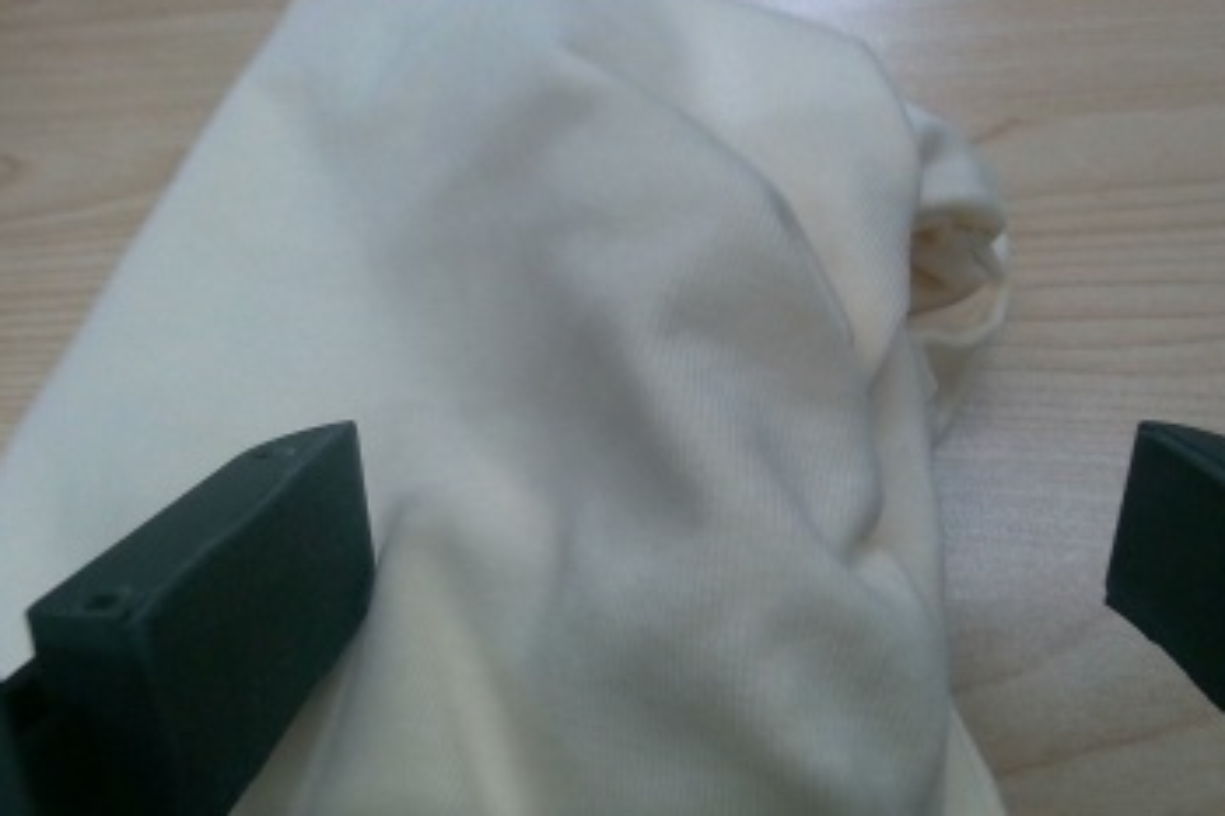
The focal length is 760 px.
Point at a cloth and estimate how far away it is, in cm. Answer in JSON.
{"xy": [568, 229], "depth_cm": 8.5}
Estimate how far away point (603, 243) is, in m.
0.080
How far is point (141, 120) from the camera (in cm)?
18.6
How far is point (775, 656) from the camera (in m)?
0.061
